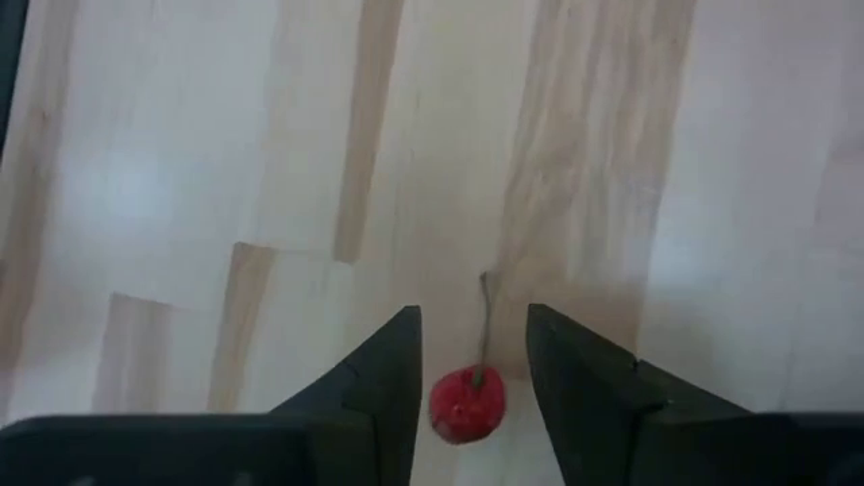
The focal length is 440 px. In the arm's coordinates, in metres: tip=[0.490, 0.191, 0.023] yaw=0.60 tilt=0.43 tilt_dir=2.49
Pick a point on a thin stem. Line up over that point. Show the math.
Thin stem: at (486, 321)
Spot straight below the gripper: (480, 309)
Offset right in the image ≈ 0.001 m
Offset up in the image ≈ -0.003 m
Image right, in the arm's axes = (cos(yaw), sin(yaw)) = (cos(0.60), sin(0.60)) = (0.825, 0.565)
Image up, in the arm's axes = (-sin(yaw), cos(yaw)) = (-0.565, 0.825)
Move = offset right · image right + offset up · image up = 0.001 · (0.825, 0.565) + (-0.003) · (-0.565, 0.825) = (0.003, -0.002) m
Target = tip + move = (0.490, 0.191) + (0.003, -0.002) = (0.493, 0.189) m
Distance to move = √(0.003² + (-0.002)²) = 0.004 m
Already lined up (within 0.02 m)? 0.004 < 0.02, so yes
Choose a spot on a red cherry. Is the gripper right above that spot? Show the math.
Red cherry: at (467, 402)
Spot straight below the gripper: (480, 309)
Offset right in the image ≈ -0.002 m
Offset up in the image ≈ -0.023 m
Image right, in the arm's axes = (cos(yaw), sin(yaw)) = (cos(0.60), sin(0.60)) = (0.825, 0.565)
Image up, in the arm's axes = (-sin(yaw), cos(yaw)) = (-0.565, 0.825)
Move = offset right · image right + offset up · image up = -0.002 · (0.825, 0.565) + (-0.023) · (-0.565, 0.825) = (0.011, -0.020) m
Target = tip + move = (0.490, 0.191) + (0.011, -0.020) = (0.501, 0.171) m
Distance to move = √(0.011² + (-0.020)²) = 0.023 m
Lined up (within 0.02 m)? 0.023 ≥ 0.02, so no
